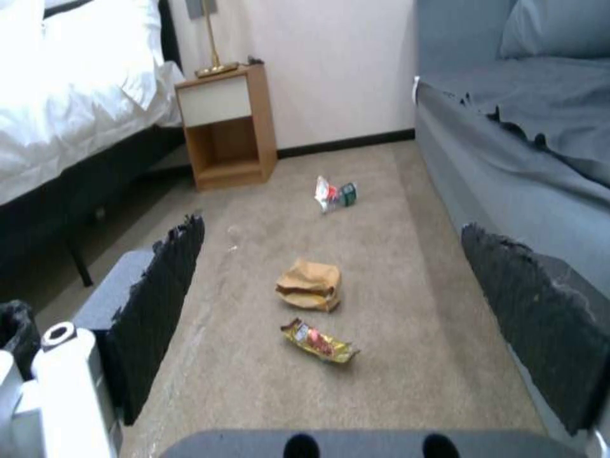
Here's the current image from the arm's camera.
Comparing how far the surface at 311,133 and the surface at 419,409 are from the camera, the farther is the surface at 311,133.
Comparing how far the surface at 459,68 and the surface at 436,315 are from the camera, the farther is the surface at 459,68.
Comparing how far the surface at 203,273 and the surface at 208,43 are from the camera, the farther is the surface at 208,43.
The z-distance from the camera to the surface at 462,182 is 797 mm.
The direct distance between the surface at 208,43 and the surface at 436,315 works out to 1685 mm.
